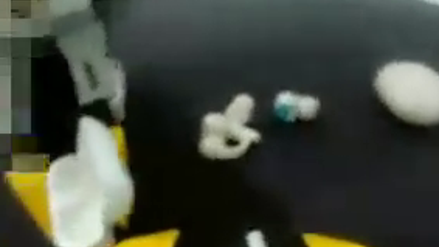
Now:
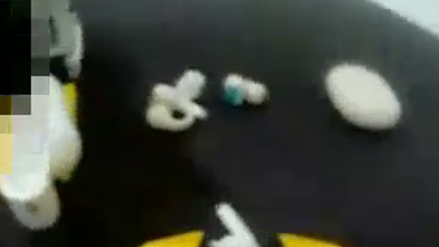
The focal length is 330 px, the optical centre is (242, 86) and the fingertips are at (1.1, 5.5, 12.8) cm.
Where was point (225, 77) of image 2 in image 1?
[275, 96]
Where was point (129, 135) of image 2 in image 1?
[183, 170]
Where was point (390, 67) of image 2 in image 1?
out of view
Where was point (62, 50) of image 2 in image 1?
[104, 94]
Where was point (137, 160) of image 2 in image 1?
[194, 194]
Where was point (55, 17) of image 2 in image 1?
[91, 63]
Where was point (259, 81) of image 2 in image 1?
[310, 95]
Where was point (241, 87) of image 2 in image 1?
[291, 104]
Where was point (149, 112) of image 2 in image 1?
[202, 144]
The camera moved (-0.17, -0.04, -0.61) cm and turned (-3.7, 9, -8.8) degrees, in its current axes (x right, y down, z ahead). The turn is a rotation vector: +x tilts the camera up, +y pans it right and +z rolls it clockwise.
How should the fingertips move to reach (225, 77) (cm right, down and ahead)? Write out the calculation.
Same point in image 1: (275, 96)
Lens distortion: small
Without the rotation = (275, 96) rotated by (3.7, -9, 8.8) degrees = (223, 76)
Parallax in x = 223 − 225 = -2 px, too small to triangulate
Estimated depth ≈ 24.9 cm
Right of the camera = (x − centre x) × depth / focal length = (225 − 242) × 24.9 / 330 = -1.3 cm
Down from the camera = (y − centre y) × depth / focal length = (77 − 86) × 24.9 / 330 = -0.7 cm
From the fingertips = (right, down, depth) − fingertips = (-1.3, -0.7, 24.9) − (1.1, 5.5, 12.8) = (-2.4, -6.2, 12.1) cm
Would closing now pinch that exact spot? no
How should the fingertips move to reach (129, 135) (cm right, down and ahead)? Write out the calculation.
Same point in image 1: (183, 170)
Lens distortion: too large to triangulate
Estimated depth ≈ 17.7 cm
Right of the camera ≈ -6.4 cm
Down from the camera ≈ 2.8 cm
From the fingertips = (right, down, depth) − fingertips = (-6.4, 2.8, 17.7) − (1.1, 5.5, 12.8) = (-7.5, -2.7, 4.9) cm
Would closing now pinch that exact spot? no
